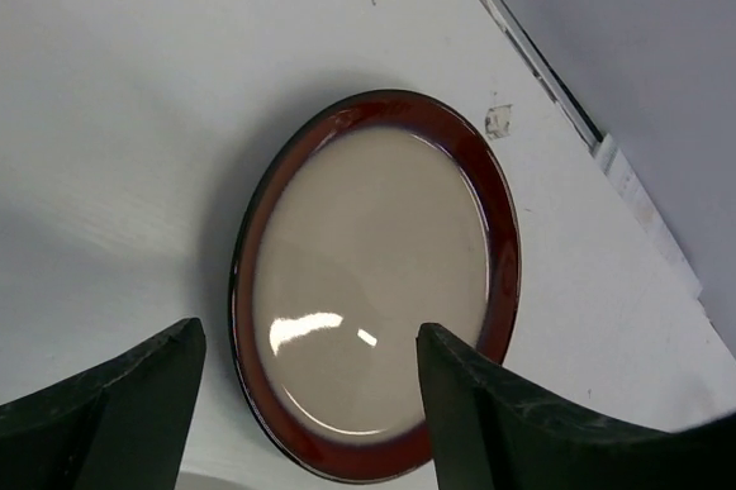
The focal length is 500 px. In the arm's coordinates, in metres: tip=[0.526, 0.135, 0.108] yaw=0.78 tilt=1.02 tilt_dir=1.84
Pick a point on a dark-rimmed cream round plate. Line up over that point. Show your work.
Dark-rimmed cream round plate: pixel (375, 285)
Spot straight below the gripper: (196, 308)
Gap right in the picture ~ 0.096 m
Gap up in the picture ~ 0.006 m
Picture right, in the arm's axes = (cos(yaw), sin(yaw)) = (cos(0.78), sin(0.78)) = (0.711, 0.703)
Picture up, in the arm's axes = (-sin(yaw), cos(yaw)) = (-0.703, 0.711)
Move = gap right * picture right + gap up * picture up = 0.096 * (0.711, 0.703) + 0.006 * (-0.703, 0.711) = (0.064, 0.072) m
Goal = tip + move = (0.526, 0.135) + (0.064, 0.072) = (0.590, 0.207) m
Length of the move = sqrt(0.064**2 + 0.072**2) = 0.096 m
Already lined up (within 0.02 m)? 0.096 >= 0.02, so no
